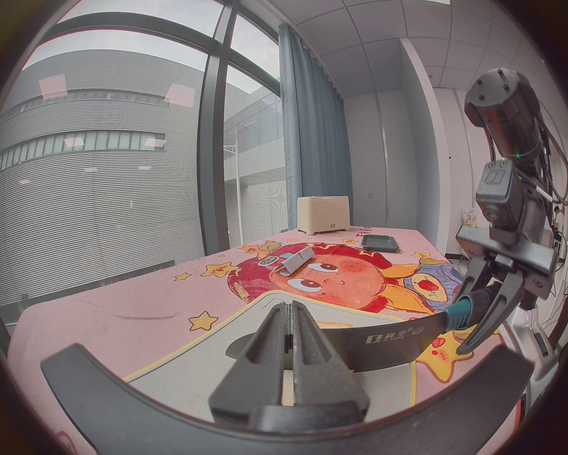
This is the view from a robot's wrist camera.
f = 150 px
How far into the scene is the spot at (385, 158), counting from the camera in m? A rough figure will do. Reply in plain English. -> 2.1 m.
Tell me the distance from the camera to the spot at (293, 93). [m] A rough figure will do. Reply in plain English. -> Its depth is about 1.0 m.
Estimate depth: the spot at (300, 226). [m] A rough figure will do. Reply in plain English. -> 0.7 m.
What is the depth value of the spot at (384, 194) in m? A rough figure will do. Reply in plain English. -> About 2.3 m.
